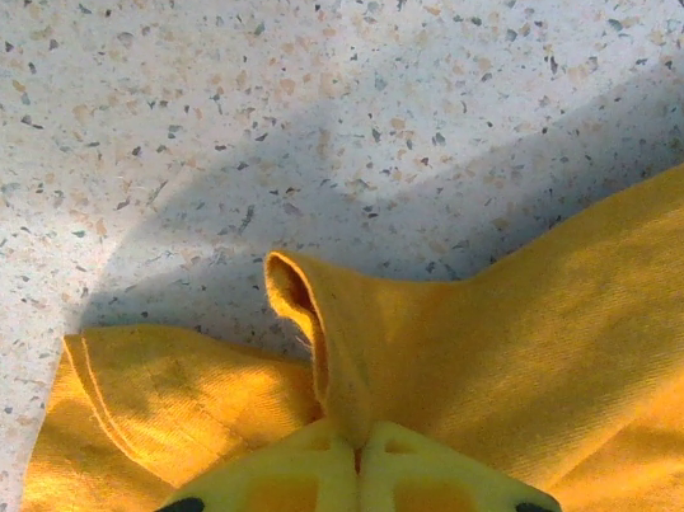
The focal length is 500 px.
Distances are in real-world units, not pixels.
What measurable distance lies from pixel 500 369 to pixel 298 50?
9.4cm

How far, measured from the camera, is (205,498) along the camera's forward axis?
2.49 inches

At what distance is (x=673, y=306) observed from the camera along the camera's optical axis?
12.0 cm

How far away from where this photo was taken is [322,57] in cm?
12.6

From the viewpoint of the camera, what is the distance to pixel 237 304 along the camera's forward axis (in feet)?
0.438

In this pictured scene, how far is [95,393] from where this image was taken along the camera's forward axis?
0.123 metres

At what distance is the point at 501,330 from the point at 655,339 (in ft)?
0.124

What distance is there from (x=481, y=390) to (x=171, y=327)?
0.268 ft

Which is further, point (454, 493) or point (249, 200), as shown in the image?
point (249, 200)

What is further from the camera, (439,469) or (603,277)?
(603,277)

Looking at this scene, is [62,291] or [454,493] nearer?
[454,493]

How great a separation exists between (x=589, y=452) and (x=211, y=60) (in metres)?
0.137

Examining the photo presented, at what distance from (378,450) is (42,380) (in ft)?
0.337

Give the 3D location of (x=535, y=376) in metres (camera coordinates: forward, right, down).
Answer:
(0.121, 0.048, 0.030)

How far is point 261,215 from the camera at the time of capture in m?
0.131

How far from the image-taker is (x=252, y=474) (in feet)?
0.229

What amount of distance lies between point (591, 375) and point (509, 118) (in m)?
0.070

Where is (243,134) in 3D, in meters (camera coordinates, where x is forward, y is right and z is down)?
(0.127, -0.025, -0.031)

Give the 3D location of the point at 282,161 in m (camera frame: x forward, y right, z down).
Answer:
(0.129, -0.015, -0.024)

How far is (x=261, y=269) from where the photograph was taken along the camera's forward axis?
0.435 feet

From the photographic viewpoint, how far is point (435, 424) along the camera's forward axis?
4.73 inches
